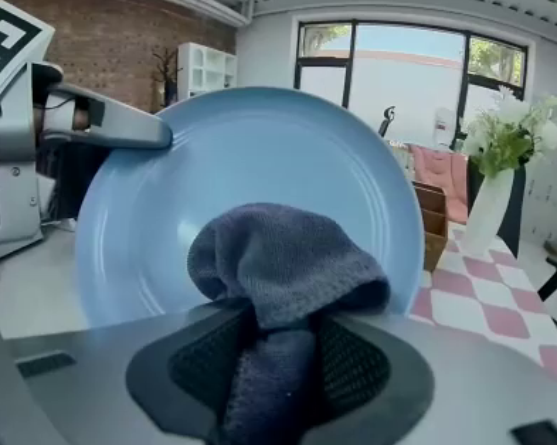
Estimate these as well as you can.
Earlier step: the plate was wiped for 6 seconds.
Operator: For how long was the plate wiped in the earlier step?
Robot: 6 seconds.
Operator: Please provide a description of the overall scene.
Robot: A gripper in the foreground holds a dark bluish-grey cloth against a light blue plate, while another gripper at the left grasps the plate's rim. To the right, a white vase of white flowers stands on a pink and white checkered surface. The background includes a brick wall, a white shelving unit and large dark-framed windows.
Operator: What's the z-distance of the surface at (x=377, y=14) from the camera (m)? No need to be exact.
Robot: 2.0
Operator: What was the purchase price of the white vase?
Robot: The photo cannot show that.
